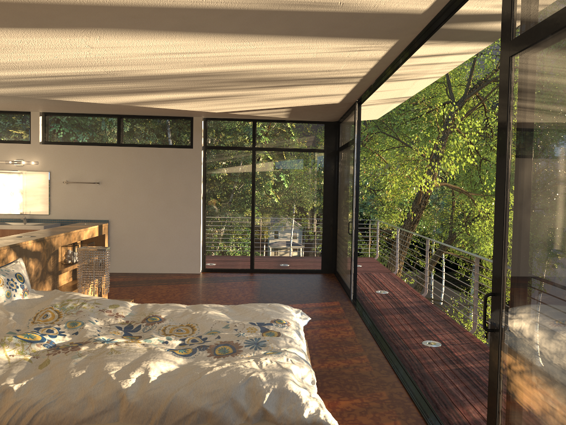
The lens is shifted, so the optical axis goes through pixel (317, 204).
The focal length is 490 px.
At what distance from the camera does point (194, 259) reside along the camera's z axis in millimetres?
7776

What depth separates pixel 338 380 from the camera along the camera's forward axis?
143 inches

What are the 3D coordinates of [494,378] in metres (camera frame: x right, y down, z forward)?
(0.76, 0.74, 2.08)

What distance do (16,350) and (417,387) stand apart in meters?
2.52

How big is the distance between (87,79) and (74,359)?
1.99 metres

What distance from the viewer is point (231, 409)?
2000mm

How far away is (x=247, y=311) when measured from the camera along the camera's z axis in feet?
10.7

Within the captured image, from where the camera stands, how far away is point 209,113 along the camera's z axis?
235 inches

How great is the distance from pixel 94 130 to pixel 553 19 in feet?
24.2

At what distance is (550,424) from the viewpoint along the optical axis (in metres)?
1.66

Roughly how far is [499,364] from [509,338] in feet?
0.53

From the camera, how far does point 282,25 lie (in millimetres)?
2760

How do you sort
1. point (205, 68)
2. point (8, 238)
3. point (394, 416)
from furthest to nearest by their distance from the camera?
point (8, 238) > point (205, 68) > point (394, 416)

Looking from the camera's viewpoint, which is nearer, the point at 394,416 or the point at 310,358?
the point at 394,416

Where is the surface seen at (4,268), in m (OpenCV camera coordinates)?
(-2.01, 0.40, 3.13)

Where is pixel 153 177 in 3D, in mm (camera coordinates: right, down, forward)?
(-2564, -436, 7673)

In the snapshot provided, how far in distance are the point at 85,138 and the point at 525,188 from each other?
7352 millimetres

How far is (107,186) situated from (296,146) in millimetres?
3029

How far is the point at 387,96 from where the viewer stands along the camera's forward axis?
19.9 feet

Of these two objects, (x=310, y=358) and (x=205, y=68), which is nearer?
(x=205, y=68)

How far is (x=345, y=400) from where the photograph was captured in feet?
10.8

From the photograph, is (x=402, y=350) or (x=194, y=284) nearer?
(x=402, y=350)

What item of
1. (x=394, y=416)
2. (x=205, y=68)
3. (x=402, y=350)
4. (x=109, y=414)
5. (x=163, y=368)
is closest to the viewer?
(x=109, y=414)
